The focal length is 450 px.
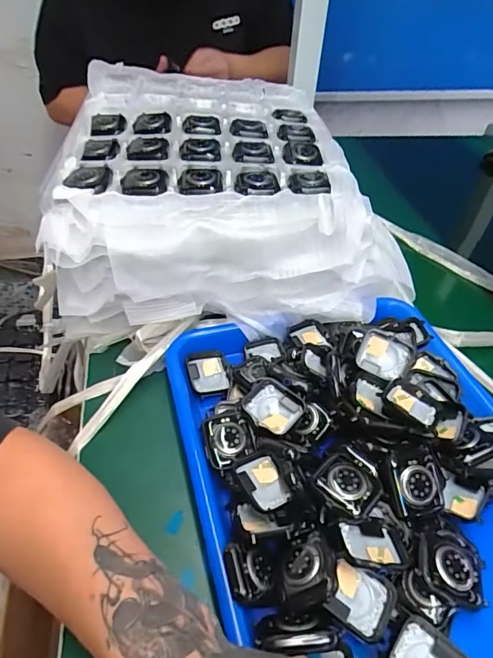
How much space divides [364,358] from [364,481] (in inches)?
4.35

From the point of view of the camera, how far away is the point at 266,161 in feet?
1.400

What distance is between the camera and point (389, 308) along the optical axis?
1.477ft

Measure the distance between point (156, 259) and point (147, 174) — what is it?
0.088 metres

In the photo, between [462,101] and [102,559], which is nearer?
[102,559]

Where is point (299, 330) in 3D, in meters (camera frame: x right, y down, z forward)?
(0.050, 0.001, 0.424)

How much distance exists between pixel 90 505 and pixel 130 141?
334 millimetres

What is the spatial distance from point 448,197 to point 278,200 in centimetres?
77.2

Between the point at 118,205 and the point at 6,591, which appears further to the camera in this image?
the point at 6,591

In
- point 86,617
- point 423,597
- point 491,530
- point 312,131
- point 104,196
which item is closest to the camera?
point 86,617

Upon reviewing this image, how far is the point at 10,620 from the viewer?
0.805 metres

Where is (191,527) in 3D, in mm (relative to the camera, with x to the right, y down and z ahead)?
(-39, 139, 318)

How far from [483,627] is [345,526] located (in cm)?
10.5

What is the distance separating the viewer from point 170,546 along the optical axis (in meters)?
0.311

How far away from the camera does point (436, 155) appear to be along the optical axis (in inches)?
36.96

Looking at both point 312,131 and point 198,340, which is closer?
point 198,340

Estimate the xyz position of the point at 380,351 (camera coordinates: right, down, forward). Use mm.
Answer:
(112, 19, 377)

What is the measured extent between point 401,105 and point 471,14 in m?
0.282

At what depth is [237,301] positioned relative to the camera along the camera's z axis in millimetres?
424

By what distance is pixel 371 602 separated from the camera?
0.274 meters

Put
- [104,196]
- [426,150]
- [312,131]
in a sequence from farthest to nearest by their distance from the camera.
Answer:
1. [426,150]
2. [312,131]
3. [104,196]

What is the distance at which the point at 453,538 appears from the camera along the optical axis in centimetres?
29.5

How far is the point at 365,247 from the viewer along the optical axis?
40.4 cm
